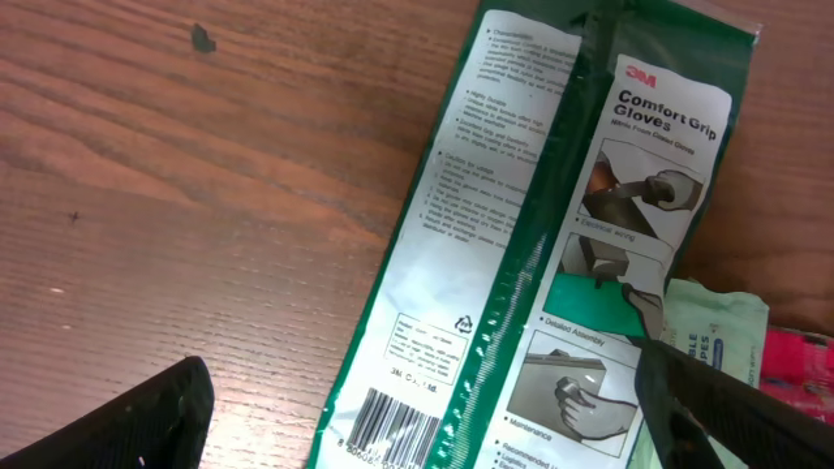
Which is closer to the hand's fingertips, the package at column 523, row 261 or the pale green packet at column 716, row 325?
The package.
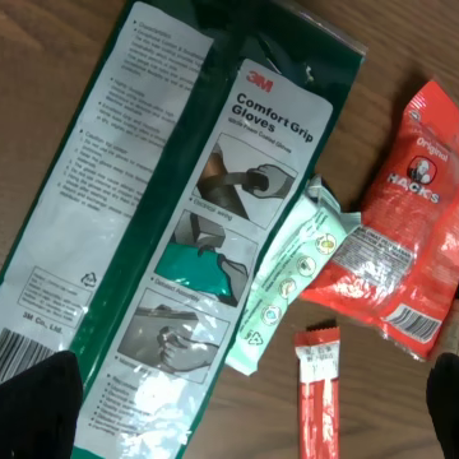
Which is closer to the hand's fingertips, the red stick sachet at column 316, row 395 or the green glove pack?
The green glove pack.
